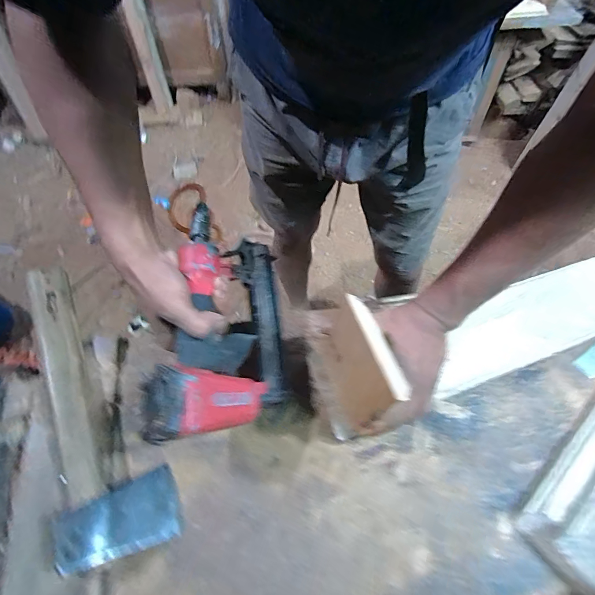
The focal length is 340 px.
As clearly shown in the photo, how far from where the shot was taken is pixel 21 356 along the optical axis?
1114 millimetres

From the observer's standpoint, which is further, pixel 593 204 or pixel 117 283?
pixel 117 283

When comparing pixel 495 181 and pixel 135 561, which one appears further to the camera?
pixel 495 181

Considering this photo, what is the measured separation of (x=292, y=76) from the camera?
44.6cm

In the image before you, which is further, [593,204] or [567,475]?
[567,475]

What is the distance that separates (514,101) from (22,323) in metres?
2.25

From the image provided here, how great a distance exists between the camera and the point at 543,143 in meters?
0.30

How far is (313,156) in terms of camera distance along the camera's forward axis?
0.55 meters

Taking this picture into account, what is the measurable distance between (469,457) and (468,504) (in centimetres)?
5.1

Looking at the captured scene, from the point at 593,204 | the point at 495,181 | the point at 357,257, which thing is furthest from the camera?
the point at 495,181

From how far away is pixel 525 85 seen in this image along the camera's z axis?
1462 mm

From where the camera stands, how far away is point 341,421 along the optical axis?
396 mm

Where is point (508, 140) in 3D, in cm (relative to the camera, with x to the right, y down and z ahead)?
(100.9, -75.4, 164.0)

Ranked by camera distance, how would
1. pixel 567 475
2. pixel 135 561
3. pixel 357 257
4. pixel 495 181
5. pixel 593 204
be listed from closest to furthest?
pixel 593 204
pixel 135 561
pixel 567 475
pixel 357 257
pixel 495 181

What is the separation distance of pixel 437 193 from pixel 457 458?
41.1cm

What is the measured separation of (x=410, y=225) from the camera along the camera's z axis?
626mm

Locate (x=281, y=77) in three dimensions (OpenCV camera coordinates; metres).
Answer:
(-0.022, -0.296, 0.459)

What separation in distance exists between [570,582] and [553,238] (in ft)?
1.17

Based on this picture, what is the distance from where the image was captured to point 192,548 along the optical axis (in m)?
0.36

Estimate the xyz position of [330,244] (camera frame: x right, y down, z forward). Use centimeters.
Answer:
(13.2, -21.1, 136.1)

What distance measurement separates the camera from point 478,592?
1.179 ft

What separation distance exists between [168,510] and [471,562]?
1.092 feet

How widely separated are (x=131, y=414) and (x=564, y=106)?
1.86 metres
